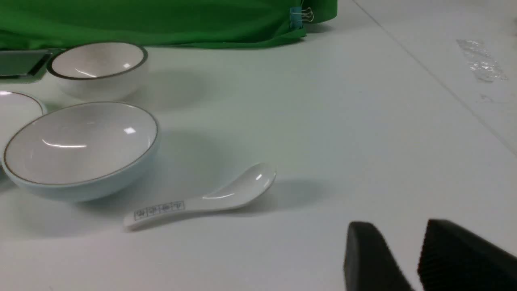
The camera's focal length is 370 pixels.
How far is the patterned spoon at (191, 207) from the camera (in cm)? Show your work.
Physical span ≈ 12.9 cm
Endpoints: (129, 231), (275, 175)
Apparent span = sqrt((275 - 129)^2 + (231 - 175)^2) = 156 px
Distance = focal length * physical span / apparent span = 370 * 12.9 / 156 = 30.6 cm
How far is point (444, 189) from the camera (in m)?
0.345
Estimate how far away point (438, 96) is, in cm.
49.2
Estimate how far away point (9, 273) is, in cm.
26.6
